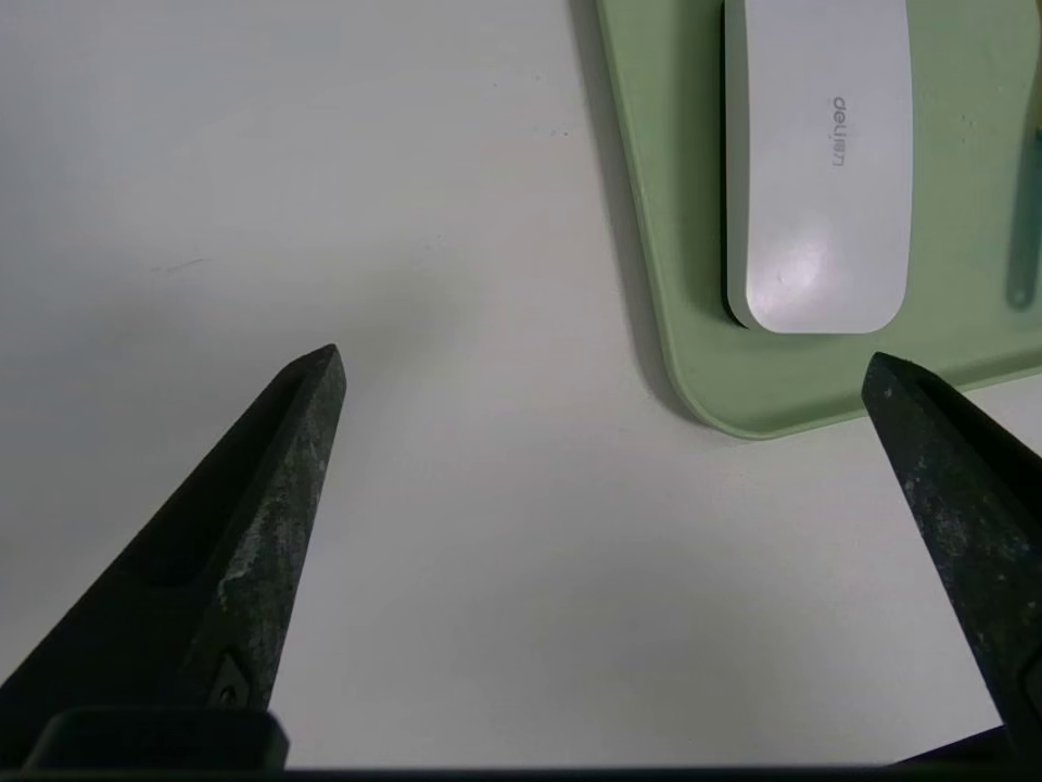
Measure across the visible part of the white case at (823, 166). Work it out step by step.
Actual span ≈ 6.2 cm
Edges: (727, 166), (912, 166)
Span in the image = 912 - 727 = 185 px
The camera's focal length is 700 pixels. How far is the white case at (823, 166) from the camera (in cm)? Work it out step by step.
Depth = focal length · actual span / span in the image = 700 · 6.2 / 185 = 23.5 cm
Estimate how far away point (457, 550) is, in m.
0.238
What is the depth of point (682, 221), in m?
0.249
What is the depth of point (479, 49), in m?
0.237
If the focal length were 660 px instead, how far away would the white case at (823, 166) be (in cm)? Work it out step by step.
Depth = focal length · actual span / span in the image = 660 · 6.2 / 185 = 22.1 cm
